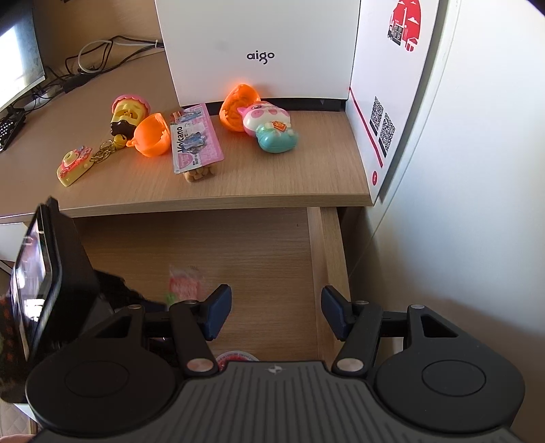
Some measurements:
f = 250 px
distance from camera to the spot at pixel (439, 57)? Report lengths in mm.
Roughly 97 mm.
distance from camera to the spot at pixel (231, 22)? Report lengths in mm.
Roughly 167 mm.
distance from camera to the spot at pixel (247, 64)? Report lengths in mm.
Roughly 205 mm.
distance from camera to the spot at pixel (374, 310)? Report lengths in mm.
Roughly 87 mm.
distance from camera to the spot at pixel (87, 115)? Report lengths in mm.
Roughly 325 mm.
distance from camera to the spot at pixel (166, 146)? Report lengths in mm.
Roughly 225 mm.
